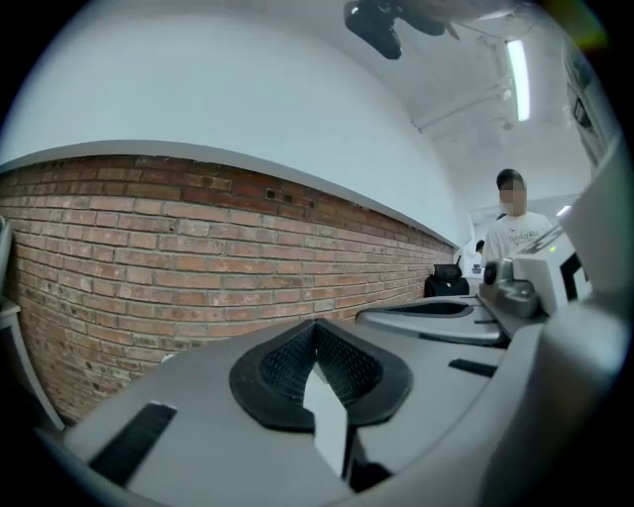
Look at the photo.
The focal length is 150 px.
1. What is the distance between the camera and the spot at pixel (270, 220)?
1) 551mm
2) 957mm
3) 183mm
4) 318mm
1
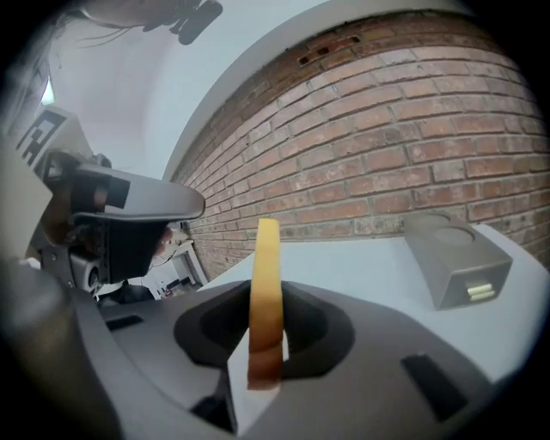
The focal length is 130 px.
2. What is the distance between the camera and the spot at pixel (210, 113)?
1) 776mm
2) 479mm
2
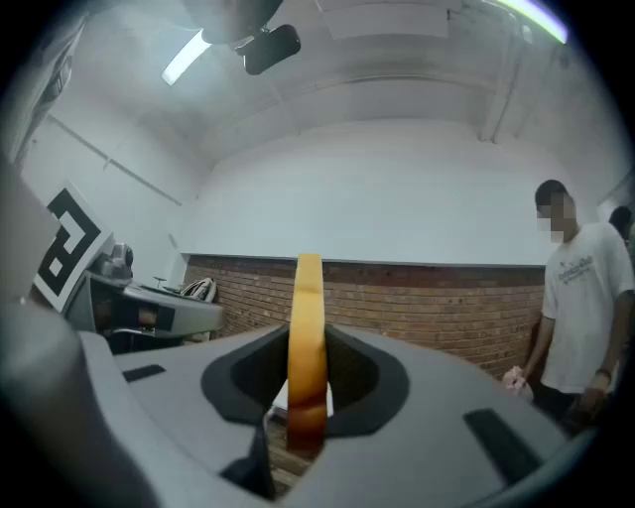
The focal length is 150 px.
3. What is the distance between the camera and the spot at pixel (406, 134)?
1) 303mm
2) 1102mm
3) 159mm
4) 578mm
2
